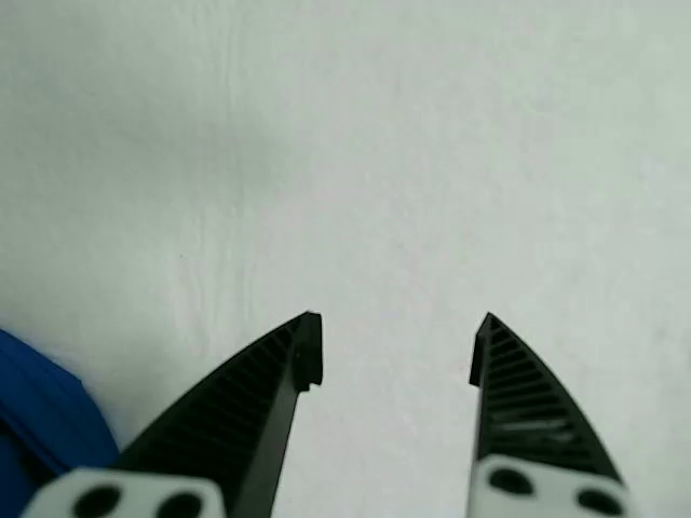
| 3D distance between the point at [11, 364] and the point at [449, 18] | 0.229 m. |
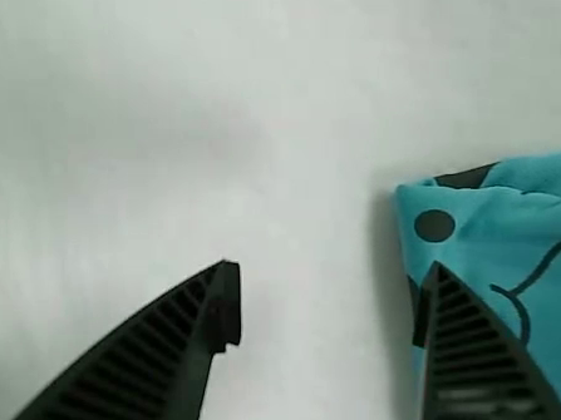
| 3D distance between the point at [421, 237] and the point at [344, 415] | 0.072 m. |
